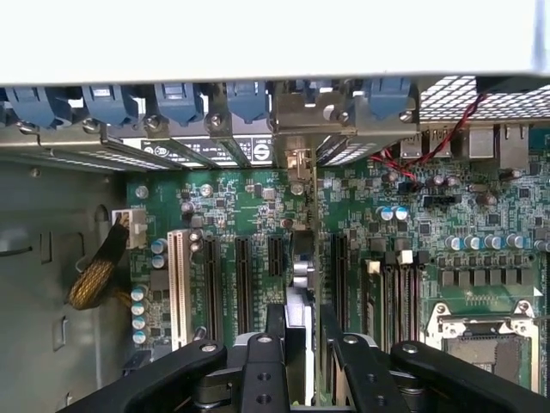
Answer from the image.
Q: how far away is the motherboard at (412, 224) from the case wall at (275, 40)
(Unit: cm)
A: ~18.3 cm
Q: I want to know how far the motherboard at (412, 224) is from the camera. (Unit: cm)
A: ~21.9 cm
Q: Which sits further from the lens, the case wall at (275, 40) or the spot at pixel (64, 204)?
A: the spot at pixel (64, 204)
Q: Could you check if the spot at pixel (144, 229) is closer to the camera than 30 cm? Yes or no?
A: yes
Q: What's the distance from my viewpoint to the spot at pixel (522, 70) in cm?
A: ~6.8 cm
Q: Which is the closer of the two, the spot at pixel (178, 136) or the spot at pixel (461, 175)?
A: the spot at pixel (178, 136)
